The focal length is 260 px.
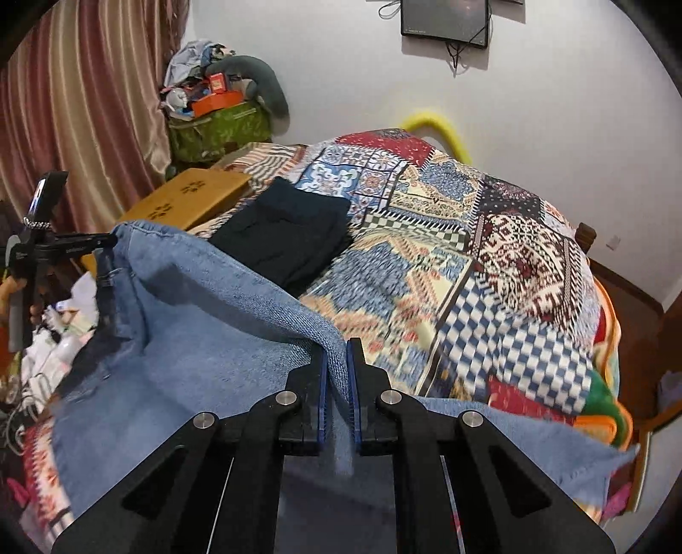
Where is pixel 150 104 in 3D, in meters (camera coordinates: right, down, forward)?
(-1.176, -1.153, 1.087)

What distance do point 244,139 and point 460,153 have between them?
1196mm

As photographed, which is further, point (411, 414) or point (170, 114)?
point (170, 114)

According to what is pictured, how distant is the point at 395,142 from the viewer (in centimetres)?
56.9

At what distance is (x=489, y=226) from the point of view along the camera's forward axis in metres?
0.407

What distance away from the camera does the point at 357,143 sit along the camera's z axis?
1.905 feet

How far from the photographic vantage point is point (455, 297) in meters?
0.293

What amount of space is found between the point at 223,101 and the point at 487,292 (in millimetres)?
1484

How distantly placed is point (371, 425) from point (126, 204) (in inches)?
68.56

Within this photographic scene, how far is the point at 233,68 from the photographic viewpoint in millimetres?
1035

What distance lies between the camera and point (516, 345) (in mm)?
281

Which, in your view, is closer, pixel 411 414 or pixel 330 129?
pixel 411 414

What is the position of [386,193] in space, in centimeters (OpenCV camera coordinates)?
(10.6, -17.7, 49.4)

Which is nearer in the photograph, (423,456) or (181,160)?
(423,456)

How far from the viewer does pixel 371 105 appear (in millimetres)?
1149

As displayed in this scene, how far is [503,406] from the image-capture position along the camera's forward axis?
21.7cm

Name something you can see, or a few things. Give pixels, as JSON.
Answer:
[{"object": "monitor", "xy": [446, 18]}, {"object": "patchwork bedspread", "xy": [489, 264]}]

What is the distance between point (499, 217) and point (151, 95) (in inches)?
77.18
